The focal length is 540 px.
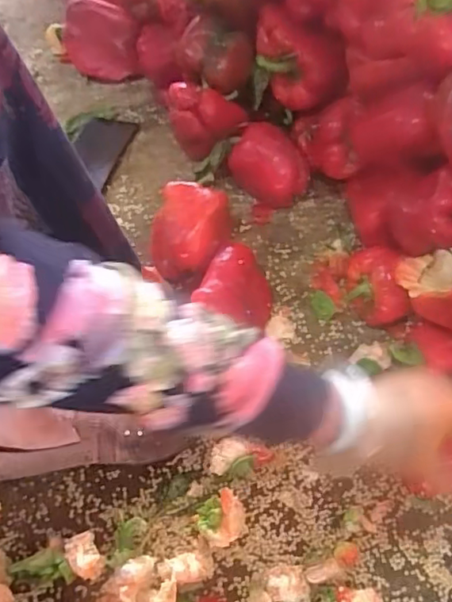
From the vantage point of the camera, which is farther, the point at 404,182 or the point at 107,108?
the point at 107,108

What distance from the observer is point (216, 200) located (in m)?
0.644

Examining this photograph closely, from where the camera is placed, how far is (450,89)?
0.506 meters

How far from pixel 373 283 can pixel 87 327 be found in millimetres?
348

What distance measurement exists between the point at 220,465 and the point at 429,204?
1.084 feet

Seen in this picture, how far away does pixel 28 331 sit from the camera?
276 mm

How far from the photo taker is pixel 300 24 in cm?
67.9

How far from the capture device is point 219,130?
0.725m

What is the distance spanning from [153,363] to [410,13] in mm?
403

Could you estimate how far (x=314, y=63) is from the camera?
68.1cm

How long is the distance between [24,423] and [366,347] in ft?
1.148

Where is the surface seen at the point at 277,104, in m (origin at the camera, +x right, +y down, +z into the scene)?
(0.073, -0.239, 0.748)

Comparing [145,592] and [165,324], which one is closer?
[165,324]

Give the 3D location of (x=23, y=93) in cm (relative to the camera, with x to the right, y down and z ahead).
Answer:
(-11.0, -11.0, 35.6)

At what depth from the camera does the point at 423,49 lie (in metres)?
0.532

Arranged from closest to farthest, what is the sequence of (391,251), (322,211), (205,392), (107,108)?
(205,392) < (391,251) < (322,211) < (107,108)

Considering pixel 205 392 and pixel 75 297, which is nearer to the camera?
pixel 75 297

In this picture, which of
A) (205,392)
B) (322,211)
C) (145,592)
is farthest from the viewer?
(322,211)

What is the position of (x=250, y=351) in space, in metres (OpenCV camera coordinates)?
(0.018, 0.036, 0.354)

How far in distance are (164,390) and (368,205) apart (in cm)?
38.5

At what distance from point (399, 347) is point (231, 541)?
0.268 m

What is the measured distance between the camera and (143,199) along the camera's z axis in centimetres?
77.5

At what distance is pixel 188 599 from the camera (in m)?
0.491
